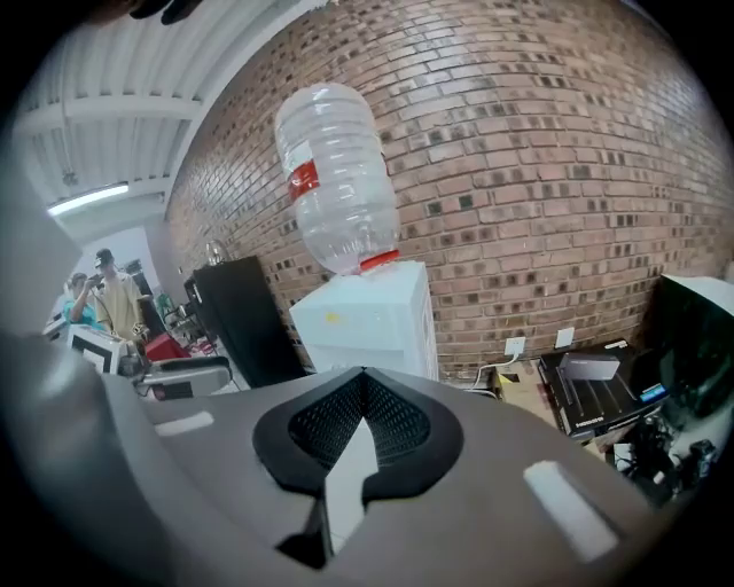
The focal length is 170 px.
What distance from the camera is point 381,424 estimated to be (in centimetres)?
8.4

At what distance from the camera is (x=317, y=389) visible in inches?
3.05

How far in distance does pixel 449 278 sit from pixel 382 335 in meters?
0.435

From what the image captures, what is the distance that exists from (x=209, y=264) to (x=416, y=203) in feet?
4.001

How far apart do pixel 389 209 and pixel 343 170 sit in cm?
11.7

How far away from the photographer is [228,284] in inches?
30.56

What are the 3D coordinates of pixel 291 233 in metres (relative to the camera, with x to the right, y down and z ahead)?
(-0.382, -0.294, 0.813)

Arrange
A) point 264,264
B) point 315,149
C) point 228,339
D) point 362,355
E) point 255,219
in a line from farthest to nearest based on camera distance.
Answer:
1. point 264,264
2. point 255,219
3. point 228,339
4. point 362,355
5. point 315,149

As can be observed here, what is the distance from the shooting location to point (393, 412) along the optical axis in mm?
76

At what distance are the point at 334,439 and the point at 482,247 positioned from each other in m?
0.659

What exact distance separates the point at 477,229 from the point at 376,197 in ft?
1.357

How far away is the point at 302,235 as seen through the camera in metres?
0.380

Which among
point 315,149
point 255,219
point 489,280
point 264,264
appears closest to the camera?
point 315,149

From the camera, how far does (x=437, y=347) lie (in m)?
0.750

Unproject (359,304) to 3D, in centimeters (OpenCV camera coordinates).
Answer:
(-1.4, 2.3, 30.0)

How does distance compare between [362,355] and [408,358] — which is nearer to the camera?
[408,358]

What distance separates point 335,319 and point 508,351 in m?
0.760

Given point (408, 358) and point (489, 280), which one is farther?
point (489, 280)

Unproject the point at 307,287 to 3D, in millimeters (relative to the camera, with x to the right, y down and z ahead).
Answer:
(-322, -22, 909)

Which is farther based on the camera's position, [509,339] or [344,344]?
[509,339]

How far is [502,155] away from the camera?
0.384m

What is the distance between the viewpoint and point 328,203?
295 mm

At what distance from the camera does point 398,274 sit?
37.2 cm
